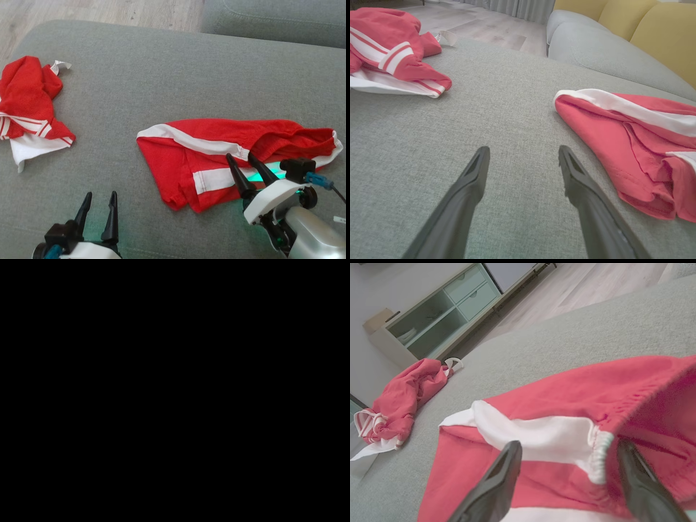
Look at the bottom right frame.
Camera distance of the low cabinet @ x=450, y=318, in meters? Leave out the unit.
2.17
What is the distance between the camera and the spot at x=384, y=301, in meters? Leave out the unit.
2.12
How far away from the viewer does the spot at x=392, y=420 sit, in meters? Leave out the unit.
0.39
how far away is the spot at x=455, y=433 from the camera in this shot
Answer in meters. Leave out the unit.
0.24
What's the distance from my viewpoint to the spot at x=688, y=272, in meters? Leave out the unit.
0.39
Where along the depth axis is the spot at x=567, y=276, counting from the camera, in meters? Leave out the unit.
2.31
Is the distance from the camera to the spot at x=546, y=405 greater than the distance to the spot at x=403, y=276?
no
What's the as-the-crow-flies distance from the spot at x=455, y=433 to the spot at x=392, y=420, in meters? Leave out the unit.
0.20
